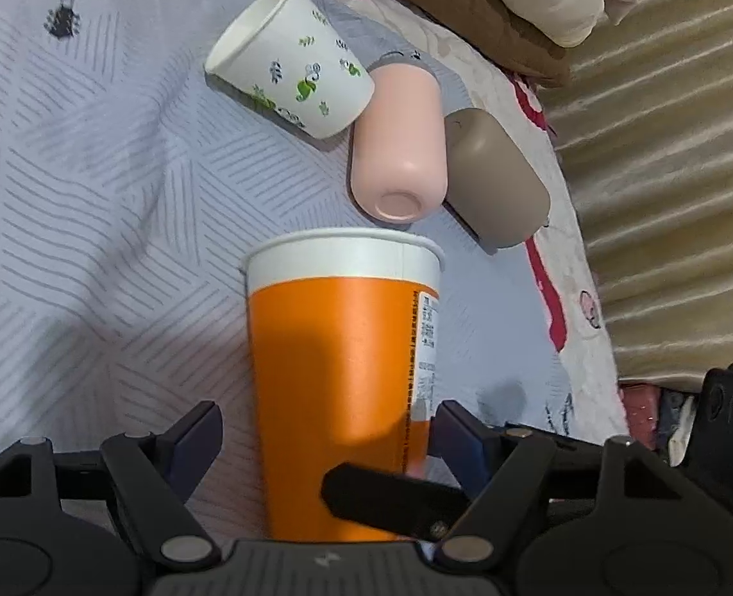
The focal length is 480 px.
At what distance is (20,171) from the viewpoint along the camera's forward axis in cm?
14.8

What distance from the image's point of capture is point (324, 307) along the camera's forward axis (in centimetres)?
17.0

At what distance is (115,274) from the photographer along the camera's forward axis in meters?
0.169

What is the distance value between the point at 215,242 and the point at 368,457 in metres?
0.119

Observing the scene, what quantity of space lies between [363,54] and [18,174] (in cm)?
30.5

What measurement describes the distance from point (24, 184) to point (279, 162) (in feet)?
0.469

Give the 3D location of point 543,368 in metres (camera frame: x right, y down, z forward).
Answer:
(0.180, 0.070, 0.460)

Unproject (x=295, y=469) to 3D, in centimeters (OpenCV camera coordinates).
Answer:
(-2.5, 6.3, 16.8)

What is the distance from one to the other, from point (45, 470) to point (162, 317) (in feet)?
0.380

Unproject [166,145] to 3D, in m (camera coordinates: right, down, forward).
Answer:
(-0.092, -0.072, 0.202)

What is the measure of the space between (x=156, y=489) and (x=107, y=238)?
0.129 meters

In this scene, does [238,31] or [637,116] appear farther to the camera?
[637,116]

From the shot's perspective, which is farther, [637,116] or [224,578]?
[637,116]

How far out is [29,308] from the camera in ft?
0.459

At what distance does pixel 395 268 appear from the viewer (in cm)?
17.3

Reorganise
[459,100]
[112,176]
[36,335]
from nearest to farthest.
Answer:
[36,335] < [112,176] < [459,100]

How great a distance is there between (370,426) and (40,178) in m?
0.161

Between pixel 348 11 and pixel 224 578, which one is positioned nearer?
pixel 224 578

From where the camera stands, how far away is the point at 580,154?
1.120 metres

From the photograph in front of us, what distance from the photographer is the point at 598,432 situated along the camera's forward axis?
2.106 feet

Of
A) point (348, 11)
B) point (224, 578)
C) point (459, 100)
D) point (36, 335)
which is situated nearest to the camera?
point (224, 578)

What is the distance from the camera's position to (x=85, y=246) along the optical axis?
0.161 meters

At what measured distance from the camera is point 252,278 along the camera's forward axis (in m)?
0.192
